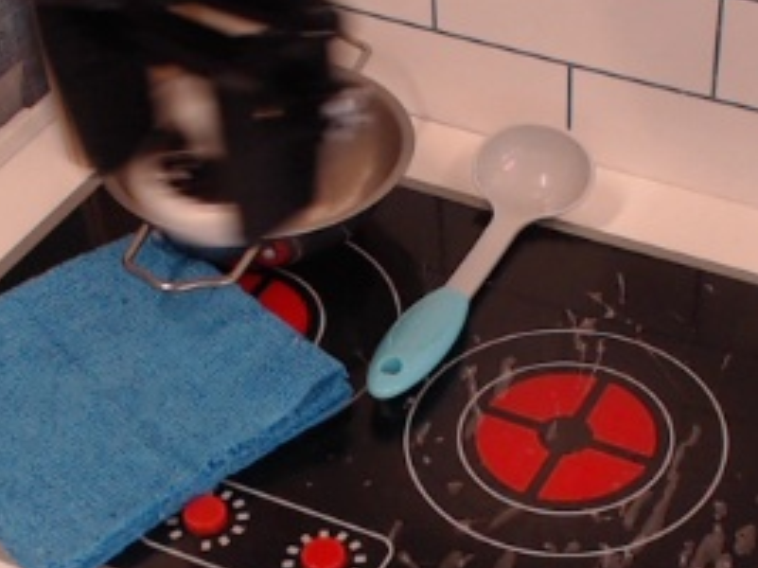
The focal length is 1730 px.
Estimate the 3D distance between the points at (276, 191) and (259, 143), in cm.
2.7
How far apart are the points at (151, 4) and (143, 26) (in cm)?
0.8
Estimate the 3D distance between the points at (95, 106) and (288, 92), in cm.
6.9
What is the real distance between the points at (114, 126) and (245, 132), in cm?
6.5
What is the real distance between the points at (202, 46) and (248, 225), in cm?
4.2
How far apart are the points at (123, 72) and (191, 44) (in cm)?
4.1
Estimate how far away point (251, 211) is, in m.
0.407
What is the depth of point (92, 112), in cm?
43.0
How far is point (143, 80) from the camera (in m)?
0.439
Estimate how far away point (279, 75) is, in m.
0.386
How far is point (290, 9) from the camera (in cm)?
37.3
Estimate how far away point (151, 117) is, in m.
0.447
